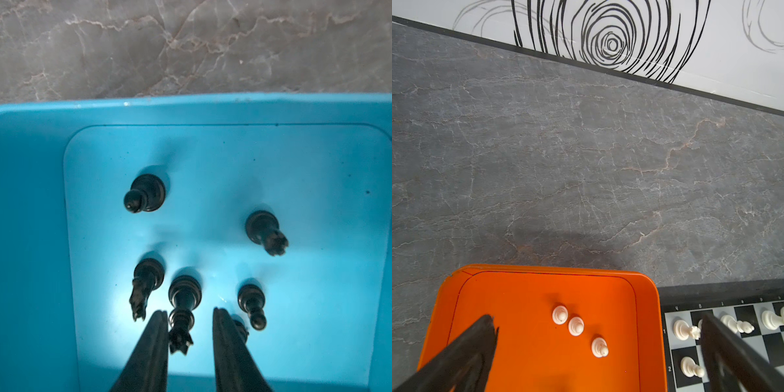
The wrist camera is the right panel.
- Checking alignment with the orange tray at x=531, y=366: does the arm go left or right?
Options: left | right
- left
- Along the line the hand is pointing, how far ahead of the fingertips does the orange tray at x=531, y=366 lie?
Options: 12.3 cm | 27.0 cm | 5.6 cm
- 5.6 cm
